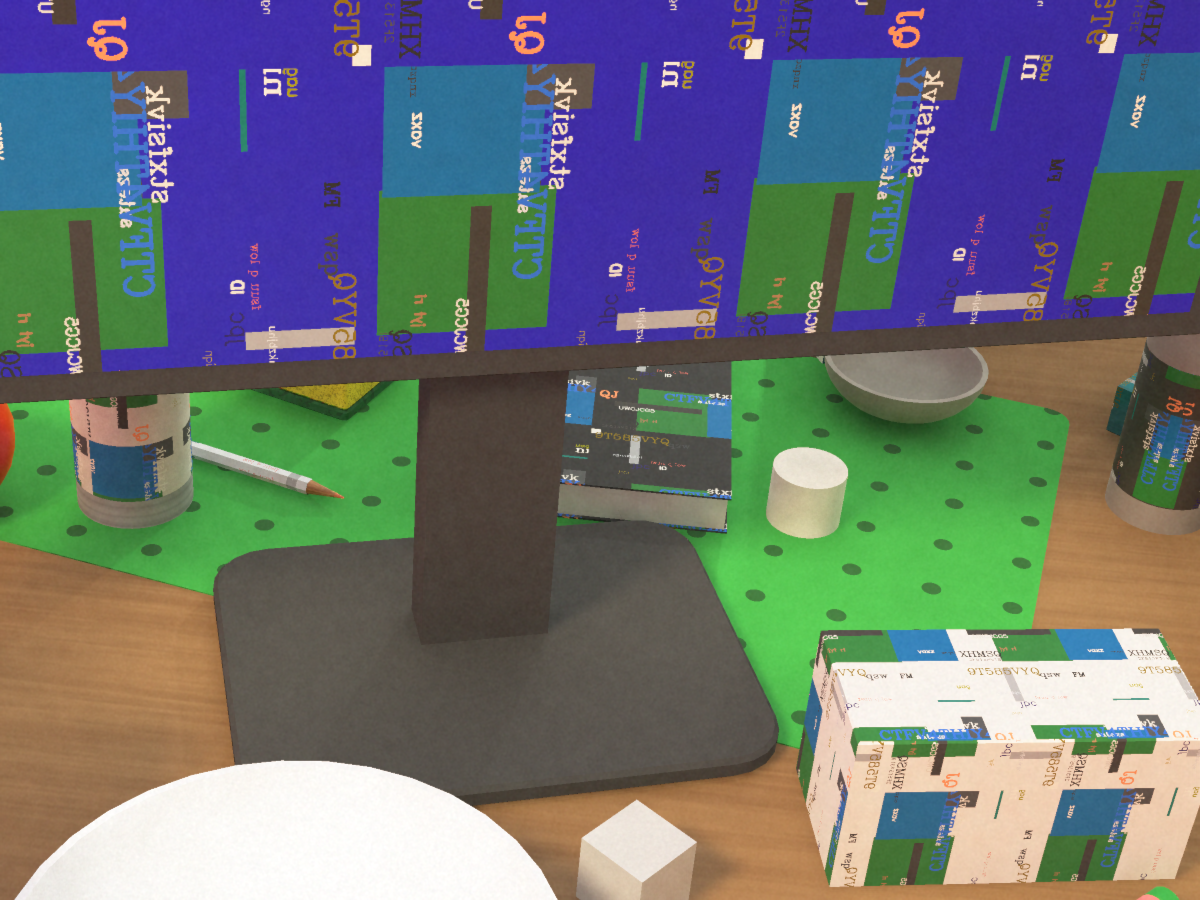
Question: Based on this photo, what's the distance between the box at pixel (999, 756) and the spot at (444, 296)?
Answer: Around 10.4 inches

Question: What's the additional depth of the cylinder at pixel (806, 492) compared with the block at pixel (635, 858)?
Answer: Around 8.4 inches

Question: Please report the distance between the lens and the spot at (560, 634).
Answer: Around 32.2 inches

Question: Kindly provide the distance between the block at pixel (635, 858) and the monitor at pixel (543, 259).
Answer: Around 8.7 inches

